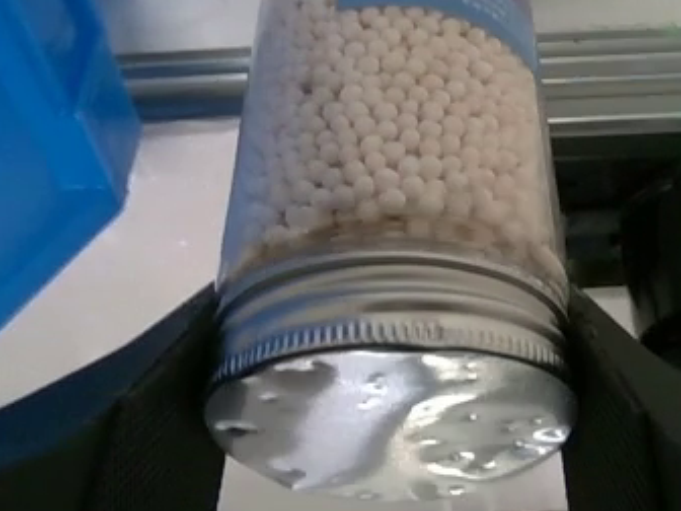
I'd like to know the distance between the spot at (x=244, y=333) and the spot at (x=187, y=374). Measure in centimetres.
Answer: 1.0 cm
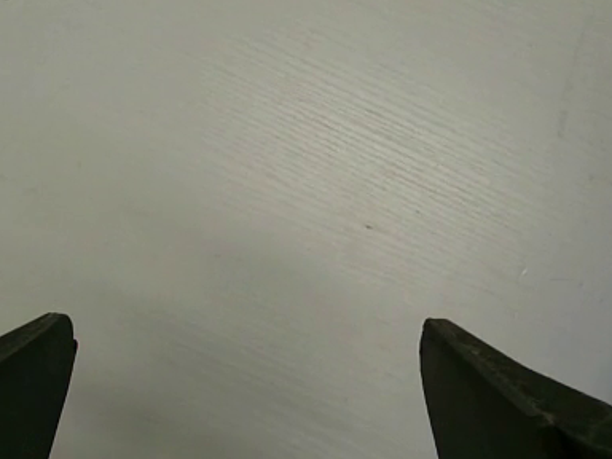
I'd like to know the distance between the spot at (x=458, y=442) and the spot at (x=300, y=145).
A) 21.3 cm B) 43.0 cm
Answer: A) 21.3 cm
